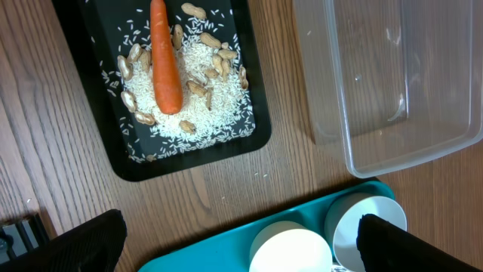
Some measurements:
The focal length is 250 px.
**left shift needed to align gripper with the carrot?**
Yes.

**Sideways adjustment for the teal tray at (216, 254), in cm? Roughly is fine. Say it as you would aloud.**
Left: four centimetres.

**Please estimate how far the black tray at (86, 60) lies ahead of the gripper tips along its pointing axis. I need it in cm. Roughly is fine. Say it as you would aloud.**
Twenty centimetres.

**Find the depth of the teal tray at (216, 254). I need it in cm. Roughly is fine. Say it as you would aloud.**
Thirty-five centimetres.

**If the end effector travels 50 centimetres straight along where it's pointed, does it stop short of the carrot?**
No.

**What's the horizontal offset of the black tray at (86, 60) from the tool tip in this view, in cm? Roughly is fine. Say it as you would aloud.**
Left: seventeen centimetres.

